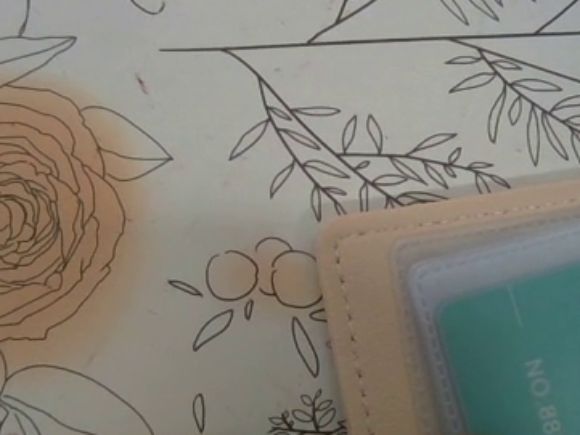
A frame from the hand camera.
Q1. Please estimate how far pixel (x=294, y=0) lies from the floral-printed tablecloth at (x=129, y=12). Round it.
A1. Approximately 0.03 m.

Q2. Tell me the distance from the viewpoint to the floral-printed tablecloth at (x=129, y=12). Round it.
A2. Approximately 0.11 m.

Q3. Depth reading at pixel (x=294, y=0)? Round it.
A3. Approximately 0.11 m.

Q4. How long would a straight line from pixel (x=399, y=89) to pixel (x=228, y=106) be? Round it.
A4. Approximately 0.03 m.

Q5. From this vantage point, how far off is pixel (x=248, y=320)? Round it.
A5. Approximately 0.10 m.

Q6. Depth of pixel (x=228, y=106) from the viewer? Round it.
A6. Approximately 0.10 m.

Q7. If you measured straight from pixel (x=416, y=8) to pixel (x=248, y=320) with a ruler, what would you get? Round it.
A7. Approximately 0.06 m.

